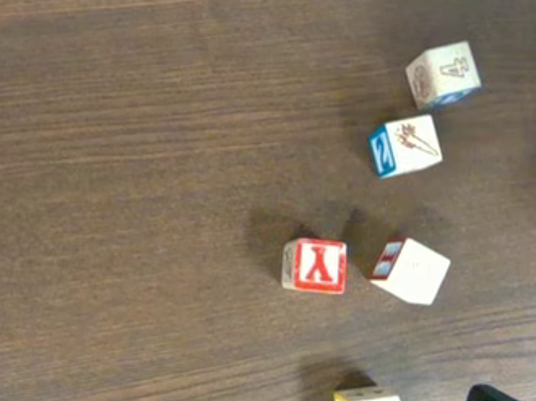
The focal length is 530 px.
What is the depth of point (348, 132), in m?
0.354
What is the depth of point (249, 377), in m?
0.334
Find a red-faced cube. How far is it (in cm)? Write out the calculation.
Position in the image: (314, 257)
Edge pixels: (282, 262), (346, 268)
Size in the image = sqrt((346 - 282)**2 + (268 - 262)**2) = 64 px
Real size ~ 3.8 cm
Depth = focal length * real size / size in the image = 530 * 3.8 / 64 = 31.5 cm
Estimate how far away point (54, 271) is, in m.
0.331
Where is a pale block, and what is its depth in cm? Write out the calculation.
Position in the image: (405, 140)
Edge pixels: (398, 120), (411, 171)
Size in the image = sqrt((411 - 398)**2 + (171 - 120)**2) = 53 px
Real size ~ 3.2 cm
Depth = focal length * real size / size in the image = 530 * 3.2 / 53 = 32.0 cm
